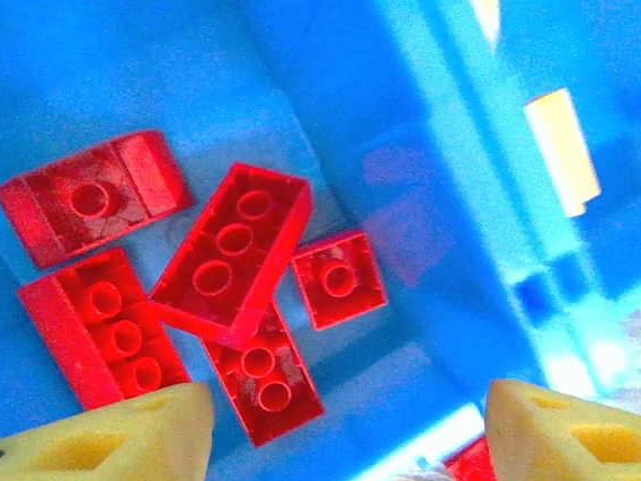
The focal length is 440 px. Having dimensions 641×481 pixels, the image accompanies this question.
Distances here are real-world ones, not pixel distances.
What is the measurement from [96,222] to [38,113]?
0.051 m

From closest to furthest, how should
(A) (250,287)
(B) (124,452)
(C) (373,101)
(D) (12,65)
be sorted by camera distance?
(B) (124,452) → (C) (373,101) → (A) (250,287) → (D) (12,65)

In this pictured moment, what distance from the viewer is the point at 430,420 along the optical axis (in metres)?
0.157

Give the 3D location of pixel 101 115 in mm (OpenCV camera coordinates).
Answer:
(-86, -49, 177)

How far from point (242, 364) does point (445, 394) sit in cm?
7.8

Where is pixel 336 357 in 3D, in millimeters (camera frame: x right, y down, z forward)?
(7, 54, 202)

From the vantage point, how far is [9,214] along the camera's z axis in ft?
0.518

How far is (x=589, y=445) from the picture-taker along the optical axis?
68 mm

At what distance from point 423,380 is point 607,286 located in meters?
0.085

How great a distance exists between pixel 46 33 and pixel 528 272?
0.188 m

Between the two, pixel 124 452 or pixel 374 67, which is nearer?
pixel 124 452

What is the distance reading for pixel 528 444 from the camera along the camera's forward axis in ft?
0.232

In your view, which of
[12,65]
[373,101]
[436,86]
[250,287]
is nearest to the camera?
[436,86]

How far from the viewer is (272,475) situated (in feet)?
0.563

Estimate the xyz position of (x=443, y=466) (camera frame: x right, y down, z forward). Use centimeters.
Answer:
(6.3, 11.6, 22.1)

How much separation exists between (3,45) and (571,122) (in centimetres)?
20.5

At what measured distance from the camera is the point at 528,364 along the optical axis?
10.3cm

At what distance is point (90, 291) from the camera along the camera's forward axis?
158mm

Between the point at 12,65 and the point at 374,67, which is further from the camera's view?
the point at 12,65

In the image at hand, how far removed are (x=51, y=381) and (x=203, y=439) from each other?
9.9cm

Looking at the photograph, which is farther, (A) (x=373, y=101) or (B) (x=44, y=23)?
(B) (x=44, y=23)

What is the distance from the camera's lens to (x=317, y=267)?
17.9cm

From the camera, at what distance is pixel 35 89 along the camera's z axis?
0.563 feet
